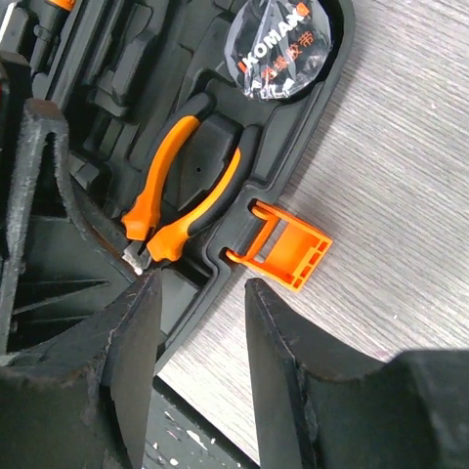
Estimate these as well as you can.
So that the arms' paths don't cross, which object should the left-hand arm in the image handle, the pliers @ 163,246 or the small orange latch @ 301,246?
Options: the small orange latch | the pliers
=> the pliers
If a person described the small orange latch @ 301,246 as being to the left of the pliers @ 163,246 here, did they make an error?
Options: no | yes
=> yes
